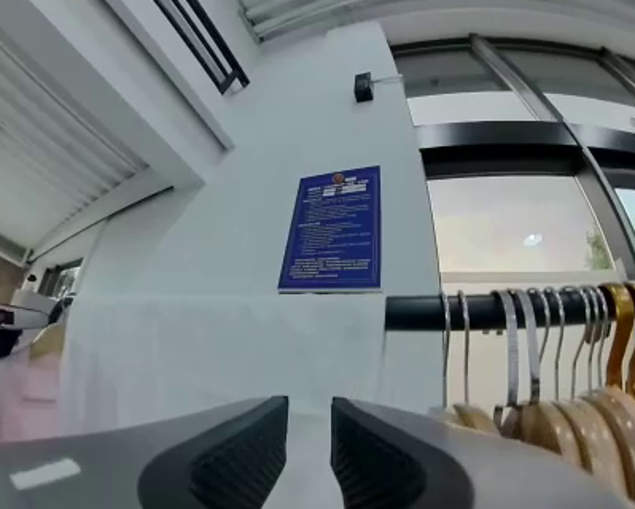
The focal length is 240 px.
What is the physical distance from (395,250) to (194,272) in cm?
75.2

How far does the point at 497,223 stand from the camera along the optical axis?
95.5 centimetres

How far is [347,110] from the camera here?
1072mm

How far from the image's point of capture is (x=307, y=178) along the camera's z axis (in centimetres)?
90.5

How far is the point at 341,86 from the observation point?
1.229 m

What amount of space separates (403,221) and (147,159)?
4.223 ft

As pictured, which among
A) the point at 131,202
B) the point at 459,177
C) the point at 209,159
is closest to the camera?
the point at 459,177

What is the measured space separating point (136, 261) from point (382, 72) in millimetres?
1726

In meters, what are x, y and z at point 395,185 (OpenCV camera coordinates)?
(0.250, -0.226, 0.750)

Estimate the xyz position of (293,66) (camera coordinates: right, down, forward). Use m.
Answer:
(-0.186, -1.552, 1.727)

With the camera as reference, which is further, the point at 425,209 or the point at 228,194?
the point at 228,194

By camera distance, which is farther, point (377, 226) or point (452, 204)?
point (452, 204)

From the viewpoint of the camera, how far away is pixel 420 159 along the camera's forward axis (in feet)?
2.551

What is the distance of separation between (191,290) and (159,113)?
863 millimetres

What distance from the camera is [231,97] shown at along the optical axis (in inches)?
72.56

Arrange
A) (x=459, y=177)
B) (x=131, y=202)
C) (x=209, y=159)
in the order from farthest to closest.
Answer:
(x=131, y=202)
(x=209, y=159)
(x=459, y=177)

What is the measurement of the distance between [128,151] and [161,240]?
0.858 m

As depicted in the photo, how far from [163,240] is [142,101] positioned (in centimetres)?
68.2

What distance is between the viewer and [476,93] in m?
1.650

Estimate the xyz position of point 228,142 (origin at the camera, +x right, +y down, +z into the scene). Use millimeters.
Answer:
(-512, -663, 1307)

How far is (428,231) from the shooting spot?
0.636m

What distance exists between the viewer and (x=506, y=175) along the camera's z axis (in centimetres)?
103.6

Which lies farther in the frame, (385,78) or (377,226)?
(385,78)
